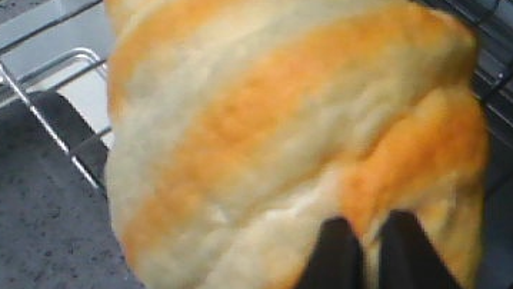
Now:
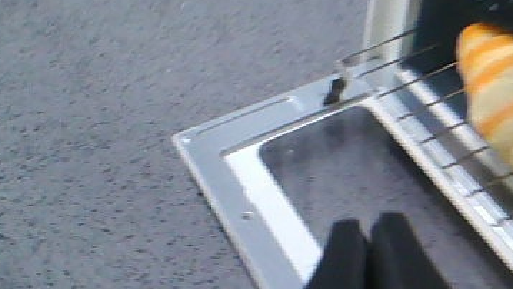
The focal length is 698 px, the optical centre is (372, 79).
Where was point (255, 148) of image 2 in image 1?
out of view
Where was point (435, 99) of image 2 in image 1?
hidden
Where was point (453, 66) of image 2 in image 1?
out of view
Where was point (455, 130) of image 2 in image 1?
hidden
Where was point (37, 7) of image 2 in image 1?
out of view
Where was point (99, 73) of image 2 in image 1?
out of view
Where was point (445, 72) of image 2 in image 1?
hidden
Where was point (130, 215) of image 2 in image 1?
out of view
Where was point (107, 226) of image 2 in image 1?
out of view
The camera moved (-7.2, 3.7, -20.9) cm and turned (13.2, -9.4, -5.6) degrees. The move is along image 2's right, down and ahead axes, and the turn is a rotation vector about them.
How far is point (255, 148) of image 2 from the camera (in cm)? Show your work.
Match in image 1: out of view, so can't triangulate
Estimated depth ~ 43.8 cm
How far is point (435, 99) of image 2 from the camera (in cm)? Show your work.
Match in image 1: hidden, so can't triangulate
Estimated depth ~ 46.9 cm
